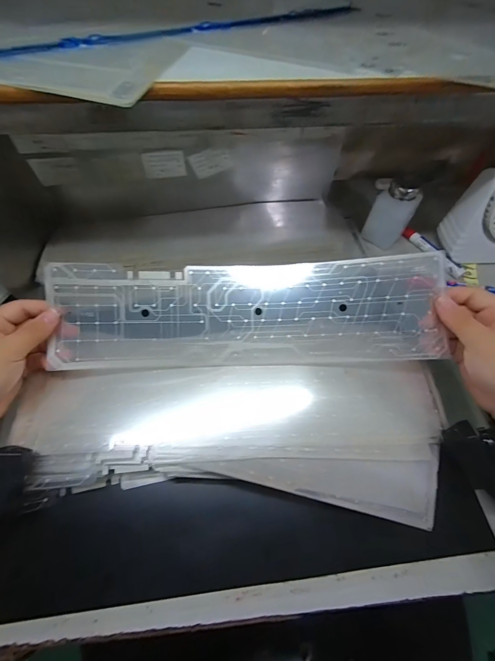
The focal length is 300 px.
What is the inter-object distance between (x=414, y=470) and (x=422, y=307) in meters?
0.166

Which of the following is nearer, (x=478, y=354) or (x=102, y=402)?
(x=478, y=354)

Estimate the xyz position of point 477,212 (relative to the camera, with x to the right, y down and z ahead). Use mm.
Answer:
(317, -162, 420)

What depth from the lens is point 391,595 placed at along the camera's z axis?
27.5 cm

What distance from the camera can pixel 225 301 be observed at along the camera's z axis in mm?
345

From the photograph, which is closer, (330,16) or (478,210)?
(330,16)

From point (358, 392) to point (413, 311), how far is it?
0.104 meters

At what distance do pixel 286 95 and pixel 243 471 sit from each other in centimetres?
33.5

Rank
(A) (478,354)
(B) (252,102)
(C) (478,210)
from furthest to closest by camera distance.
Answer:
(C) (478,210) → (A) (478,354) → (B) (252,102)

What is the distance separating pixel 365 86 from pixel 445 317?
0.722 ft

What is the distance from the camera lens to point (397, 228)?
1.561ft

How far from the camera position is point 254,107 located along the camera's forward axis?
10.17 inches

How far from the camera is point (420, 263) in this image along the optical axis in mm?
322

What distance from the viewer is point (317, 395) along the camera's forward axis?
1.072 feet

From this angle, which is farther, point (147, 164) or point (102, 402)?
point (147, 164)

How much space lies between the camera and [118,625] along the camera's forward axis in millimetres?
261

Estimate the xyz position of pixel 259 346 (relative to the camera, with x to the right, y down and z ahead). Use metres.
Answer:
(0.013, 0.018, 0.340)

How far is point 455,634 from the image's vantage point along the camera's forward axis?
476 mm

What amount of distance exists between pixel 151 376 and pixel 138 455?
8.0 cm

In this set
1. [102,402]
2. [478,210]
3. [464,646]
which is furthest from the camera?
[464,646]

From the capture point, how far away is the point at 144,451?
29.8 centimetres

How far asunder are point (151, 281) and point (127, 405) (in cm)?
13.5

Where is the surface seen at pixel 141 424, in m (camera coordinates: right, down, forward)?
(-0.108, 0.096, 0.311)
